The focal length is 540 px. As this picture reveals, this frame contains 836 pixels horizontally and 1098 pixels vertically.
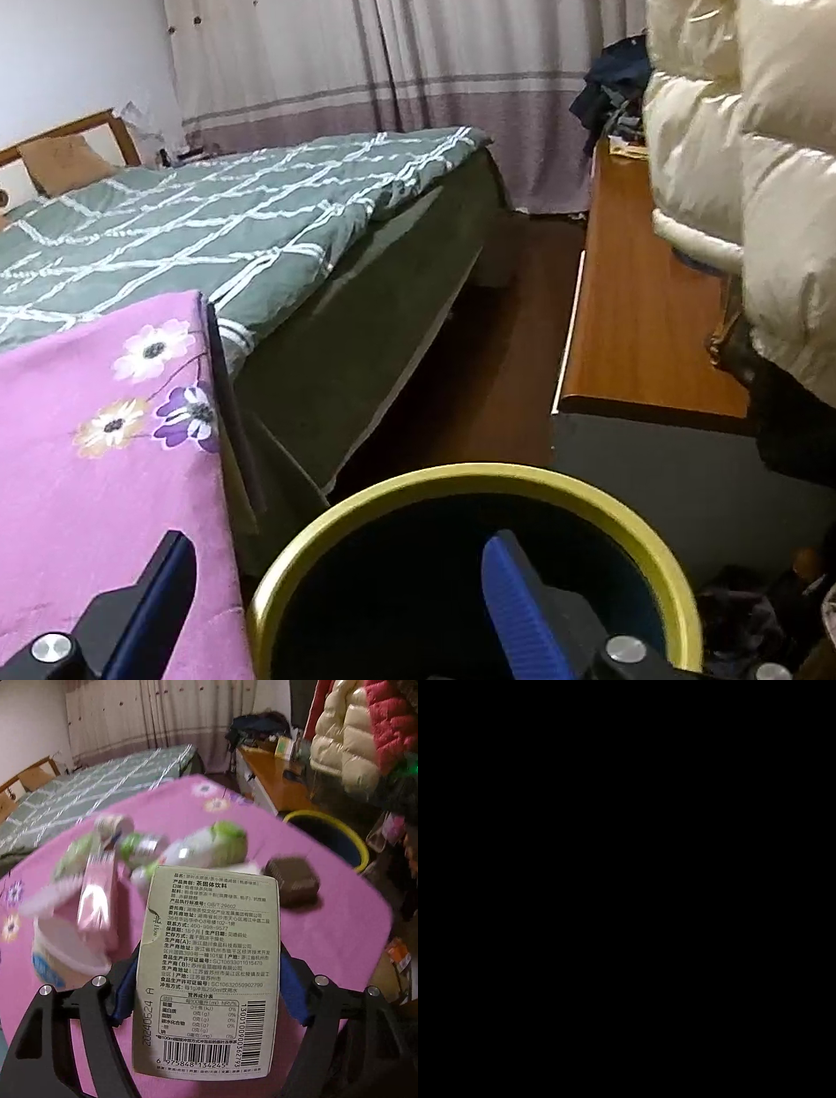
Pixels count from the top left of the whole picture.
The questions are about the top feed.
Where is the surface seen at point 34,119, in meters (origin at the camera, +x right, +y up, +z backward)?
(-1.991, 1.287, -2.219)

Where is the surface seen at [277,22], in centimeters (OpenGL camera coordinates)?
(-75.8, 194.4, -279.0)

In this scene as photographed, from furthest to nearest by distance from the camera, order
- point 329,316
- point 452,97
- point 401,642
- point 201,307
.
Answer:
point 452,97 > point 329,316 > point 201,307 > point 401,642

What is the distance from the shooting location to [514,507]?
12.72 inches

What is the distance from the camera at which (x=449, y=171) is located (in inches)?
65.47

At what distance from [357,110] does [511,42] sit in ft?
3.206

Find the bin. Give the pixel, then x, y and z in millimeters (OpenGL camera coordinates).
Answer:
(477, 517), at (39, -112, -331)

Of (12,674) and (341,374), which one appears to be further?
(341,374)

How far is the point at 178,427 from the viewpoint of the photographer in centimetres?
31.5

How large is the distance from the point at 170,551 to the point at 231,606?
152 millimetres

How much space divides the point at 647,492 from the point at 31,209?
266.7cm

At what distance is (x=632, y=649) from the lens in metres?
0.072

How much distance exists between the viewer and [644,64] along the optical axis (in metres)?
1.712

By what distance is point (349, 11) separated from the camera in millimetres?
2659

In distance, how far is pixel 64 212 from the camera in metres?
2.022

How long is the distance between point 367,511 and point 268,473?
52.0cm

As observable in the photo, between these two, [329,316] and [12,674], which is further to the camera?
[329,316]

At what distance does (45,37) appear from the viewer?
2.158 meters
